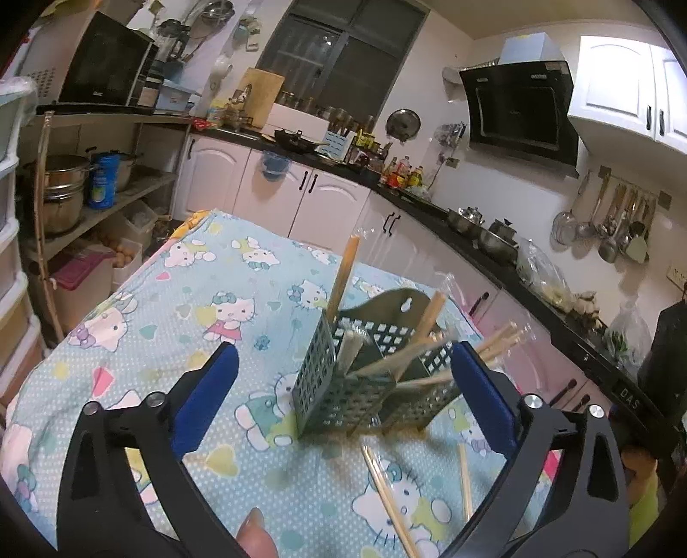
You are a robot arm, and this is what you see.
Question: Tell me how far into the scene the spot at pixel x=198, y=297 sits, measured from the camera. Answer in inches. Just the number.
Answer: 14.0

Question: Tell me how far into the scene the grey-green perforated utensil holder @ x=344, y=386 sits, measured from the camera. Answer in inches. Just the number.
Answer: 8.2

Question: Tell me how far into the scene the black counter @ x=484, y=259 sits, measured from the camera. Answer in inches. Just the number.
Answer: 29.5

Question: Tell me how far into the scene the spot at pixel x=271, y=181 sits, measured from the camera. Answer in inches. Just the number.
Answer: 60.2

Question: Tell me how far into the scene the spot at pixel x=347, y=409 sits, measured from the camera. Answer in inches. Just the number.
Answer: 9.1

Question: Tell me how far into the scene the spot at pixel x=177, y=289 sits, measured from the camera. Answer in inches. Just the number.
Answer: 13.6

